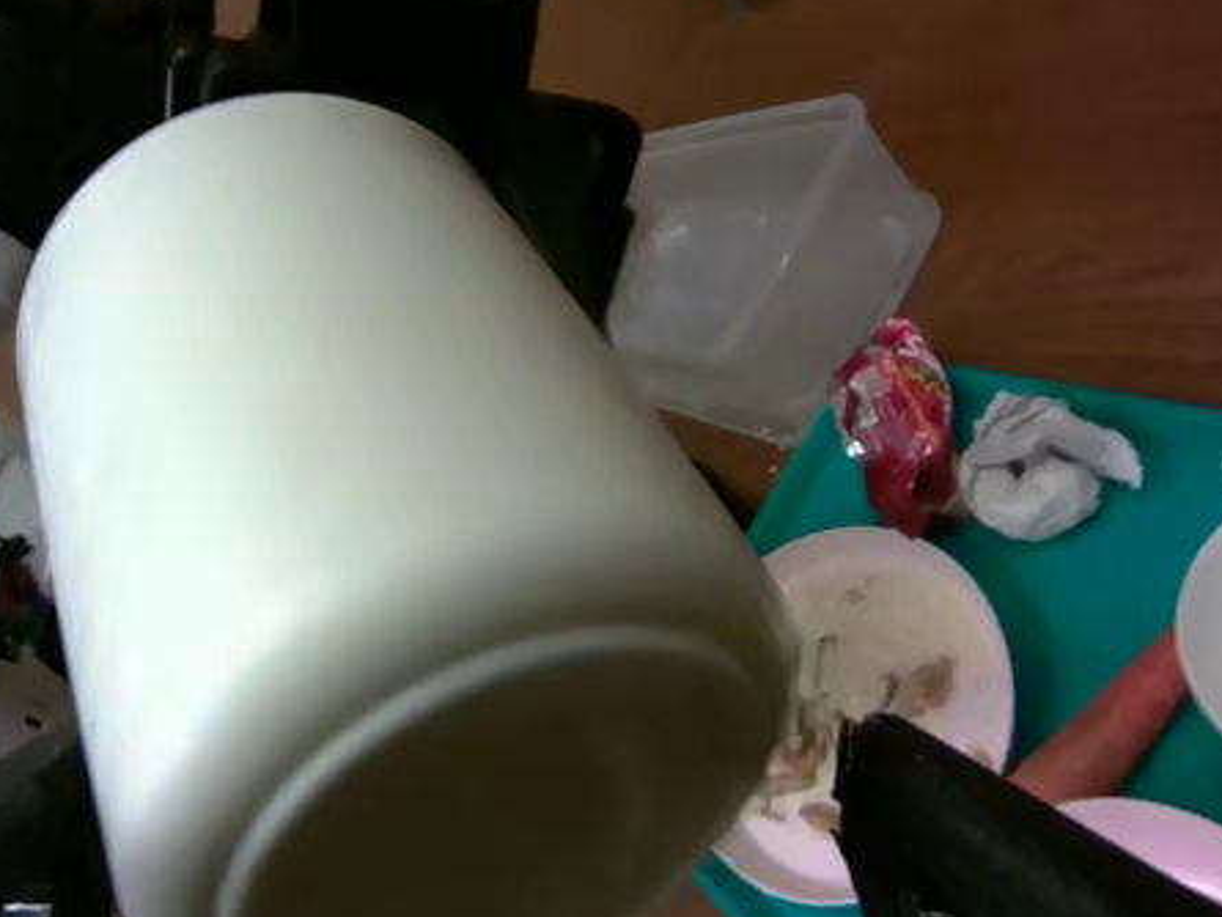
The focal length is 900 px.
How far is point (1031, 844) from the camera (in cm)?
6.5
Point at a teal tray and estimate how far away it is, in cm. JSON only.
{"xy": [1083, 588], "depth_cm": 38.6}
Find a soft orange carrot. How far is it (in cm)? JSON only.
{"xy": [1083, 764], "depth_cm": 33.2}
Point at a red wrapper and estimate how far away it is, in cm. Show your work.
Location: (893, 391)
Opposite edges: (848, 445), (950, 414)
Span in pixels = √((950 - 848)² + (445 - 414)²) = 107 px
Physical span ≈ 5.3 cm
Depth = focal length · physical span / span in pixels = 900 · 5.3 / 107 = 44.6 cm
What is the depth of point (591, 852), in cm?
7.6
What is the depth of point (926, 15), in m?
0.69
